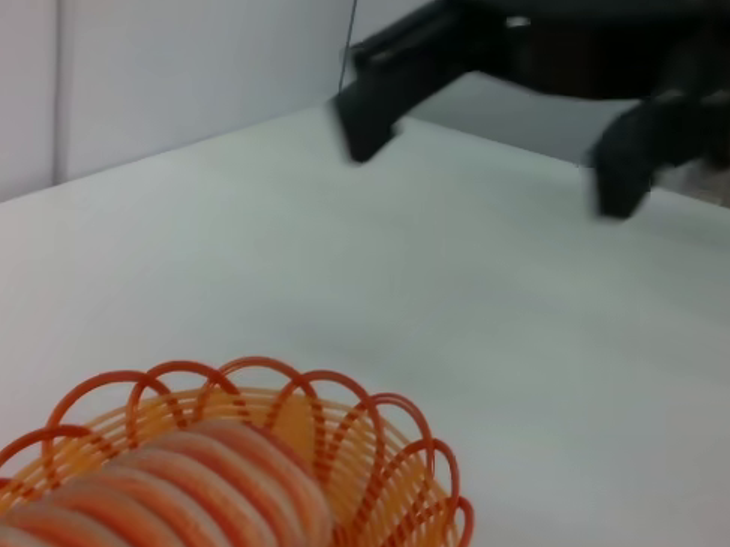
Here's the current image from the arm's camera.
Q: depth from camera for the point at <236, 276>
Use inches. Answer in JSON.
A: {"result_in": 20}
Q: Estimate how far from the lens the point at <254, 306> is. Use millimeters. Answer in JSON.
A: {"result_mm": 485}
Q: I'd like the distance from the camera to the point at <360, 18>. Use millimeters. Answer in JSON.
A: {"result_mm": 906}
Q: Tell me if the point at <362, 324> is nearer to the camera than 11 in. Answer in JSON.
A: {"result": false}
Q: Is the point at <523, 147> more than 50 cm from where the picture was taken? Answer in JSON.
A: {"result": true}
